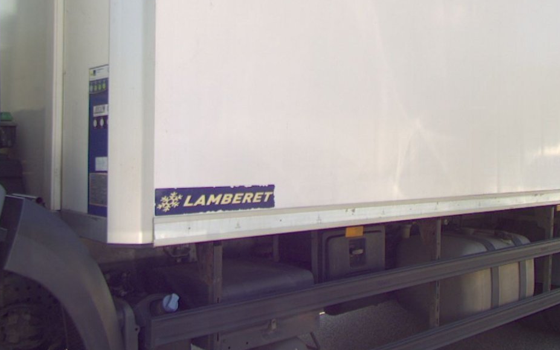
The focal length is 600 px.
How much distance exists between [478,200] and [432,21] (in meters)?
1.04

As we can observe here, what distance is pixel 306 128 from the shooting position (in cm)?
267

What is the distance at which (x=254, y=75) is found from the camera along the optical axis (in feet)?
8.05

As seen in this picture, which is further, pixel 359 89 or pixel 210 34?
pixel 359 89

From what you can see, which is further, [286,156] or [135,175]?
[286,156]

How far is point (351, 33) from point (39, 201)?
5.19ft

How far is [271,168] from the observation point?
252 centimetres

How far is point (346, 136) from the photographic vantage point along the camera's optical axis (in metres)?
2.83

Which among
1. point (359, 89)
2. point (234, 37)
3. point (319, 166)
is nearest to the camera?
point (234, 37)

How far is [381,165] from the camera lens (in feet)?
9.92

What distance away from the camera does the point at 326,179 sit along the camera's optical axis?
2756 mm

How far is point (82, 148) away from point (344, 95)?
1.21 metres

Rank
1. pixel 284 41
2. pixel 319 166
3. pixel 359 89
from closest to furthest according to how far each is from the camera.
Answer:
pixel 284 41 < pixel 319 166 < pixel 359 89

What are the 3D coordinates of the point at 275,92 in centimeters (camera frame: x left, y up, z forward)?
(2, 34, 254)

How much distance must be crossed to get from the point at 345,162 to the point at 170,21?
1.12m

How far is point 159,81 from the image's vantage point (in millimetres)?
2144

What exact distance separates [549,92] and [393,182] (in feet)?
5.96

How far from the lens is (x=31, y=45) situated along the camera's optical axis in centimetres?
194

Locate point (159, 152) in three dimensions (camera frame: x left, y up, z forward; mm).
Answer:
(438, 77, 2151)

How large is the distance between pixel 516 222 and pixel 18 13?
434cm

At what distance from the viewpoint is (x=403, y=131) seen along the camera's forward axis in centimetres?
314

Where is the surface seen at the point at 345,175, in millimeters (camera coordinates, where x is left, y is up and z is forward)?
(-307, 1, 2837)
